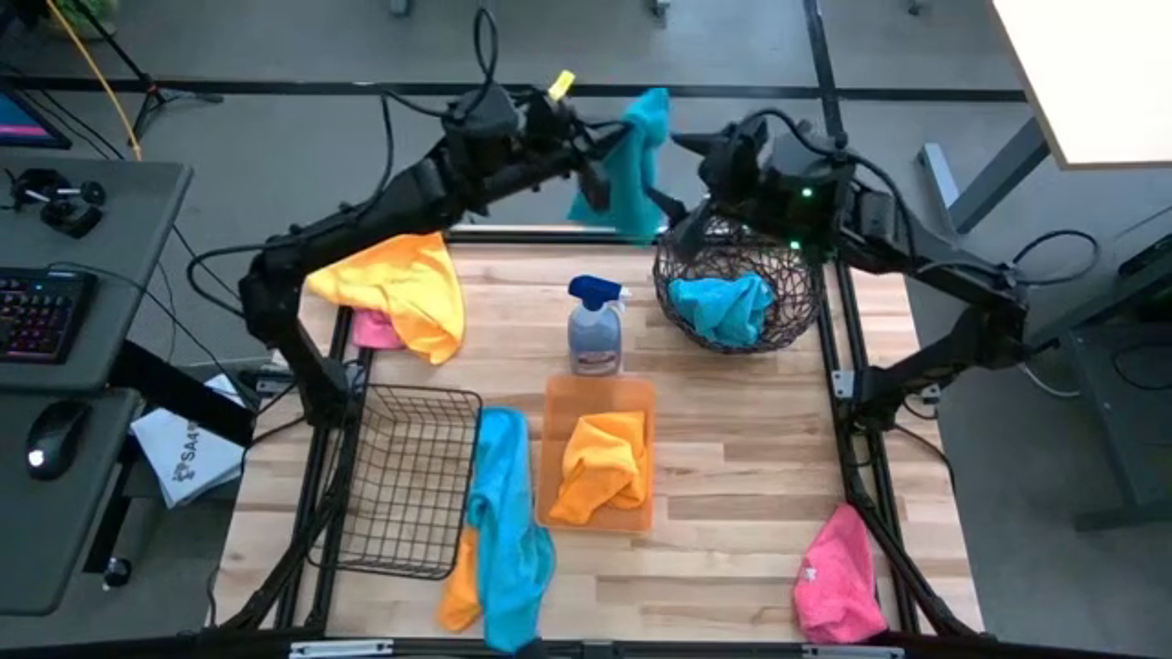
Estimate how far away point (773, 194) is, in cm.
60.7
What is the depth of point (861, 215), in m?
0.581
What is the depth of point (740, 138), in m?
0.643
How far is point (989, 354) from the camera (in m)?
0.672
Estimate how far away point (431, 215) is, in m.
0.640
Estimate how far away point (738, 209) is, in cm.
61.2
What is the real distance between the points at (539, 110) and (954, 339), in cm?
59.0
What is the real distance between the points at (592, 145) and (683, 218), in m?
0.140
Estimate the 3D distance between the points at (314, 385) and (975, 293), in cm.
87.6
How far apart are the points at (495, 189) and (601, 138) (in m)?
0.142
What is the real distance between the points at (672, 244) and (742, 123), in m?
0.154
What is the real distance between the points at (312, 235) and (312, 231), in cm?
0.5
